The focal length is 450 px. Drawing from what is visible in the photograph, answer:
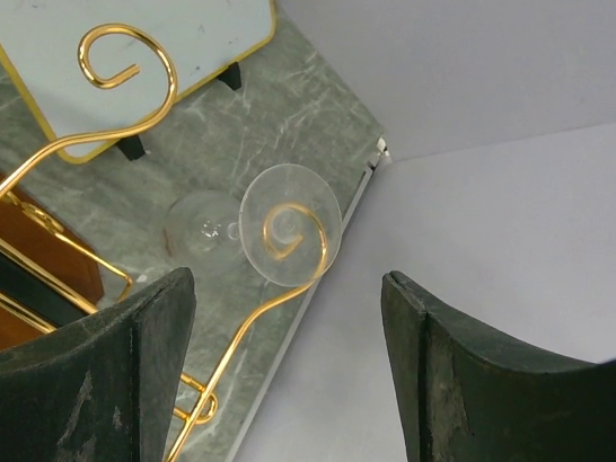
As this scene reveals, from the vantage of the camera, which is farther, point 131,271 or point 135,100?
point 131,271

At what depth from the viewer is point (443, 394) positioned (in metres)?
0.082

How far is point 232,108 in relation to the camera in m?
0.531

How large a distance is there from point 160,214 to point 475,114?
404mm

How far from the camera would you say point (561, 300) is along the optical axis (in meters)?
0.404

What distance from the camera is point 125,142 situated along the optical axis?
0.427m

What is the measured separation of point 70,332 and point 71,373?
2.2 centimetres

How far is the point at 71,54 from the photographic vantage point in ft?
1.167

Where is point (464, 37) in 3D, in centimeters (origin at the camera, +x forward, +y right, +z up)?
(48.6, 17.3, 21.4)

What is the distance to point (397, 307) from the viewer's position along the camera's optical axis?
120 mm

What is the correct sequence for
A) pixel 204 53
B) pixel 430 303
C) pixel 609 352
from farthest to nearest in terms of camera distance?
1. pixel 204 53
2. pixel 609 352
3. pixel 430 303

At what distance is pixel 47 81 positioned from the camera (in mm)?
349

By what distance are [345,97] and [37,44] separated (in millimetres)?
412

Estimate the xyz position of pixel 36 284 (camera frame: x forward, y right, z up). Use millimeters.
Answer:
(158, -98, -19)

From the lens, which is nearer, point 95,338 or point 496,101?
point 95,338

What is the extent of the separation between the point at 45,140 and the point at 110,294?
15.9 centimetres

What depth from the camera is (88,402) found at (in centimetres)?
7.7
